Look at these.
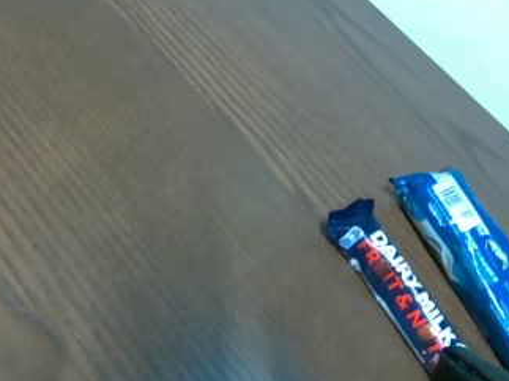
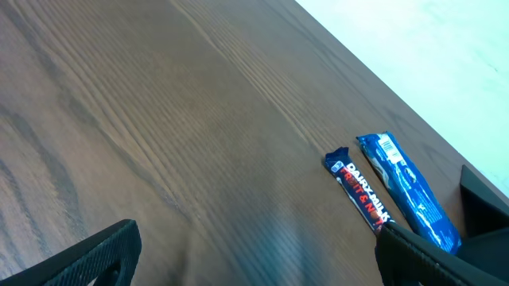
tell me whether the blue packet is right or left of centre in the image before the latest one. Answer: Right
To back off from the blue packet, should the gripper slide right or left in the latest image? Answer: Left
